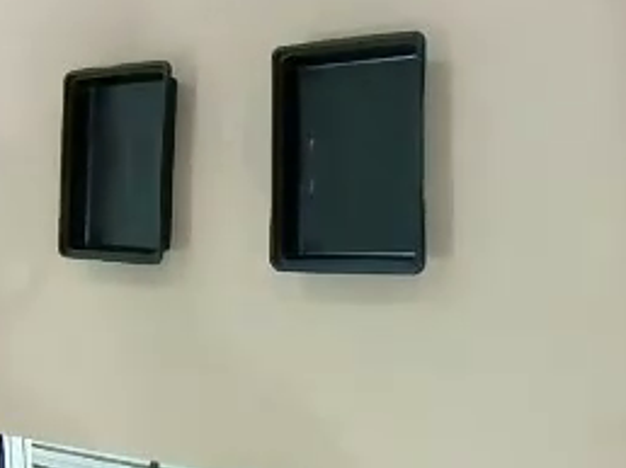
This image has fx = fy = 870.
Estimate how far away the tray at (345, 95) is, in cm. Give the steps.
Actual size: about 12.8 cm
Opposite edges: (272, 152), (423, 152)
Size in the image = 423 - 272 = 151 px
Distance = focal length * actual size / size in the image = 870 * 12.8 / 151 = 73.7 cm
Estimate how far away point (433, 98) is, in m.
0.675
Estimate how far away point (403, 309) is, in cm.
70.4
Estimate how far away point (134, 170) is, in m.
0.837
